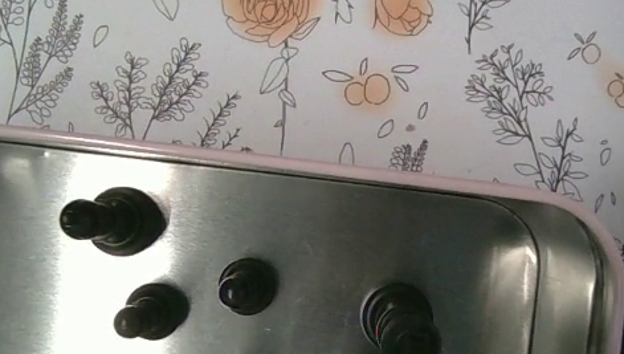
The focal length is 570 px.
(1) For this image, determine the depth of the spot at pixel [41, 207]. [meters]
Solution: Roughly 0.168 m from the viewpoint.
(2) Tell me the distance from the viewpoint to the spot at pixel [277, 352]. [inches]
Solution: Its depth is about 6.3 in.
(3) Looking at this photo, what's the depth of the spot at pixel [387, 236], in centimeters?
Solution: 16.0 cm from the camera.
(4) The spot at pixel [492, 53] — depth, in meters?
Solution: Looks like 0.166 m.
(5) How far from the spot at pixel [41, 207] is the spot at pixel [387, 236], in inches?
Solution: Just about 3.9 in.
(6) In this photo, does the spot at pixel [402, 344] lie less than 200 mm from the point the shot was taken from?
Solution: yes
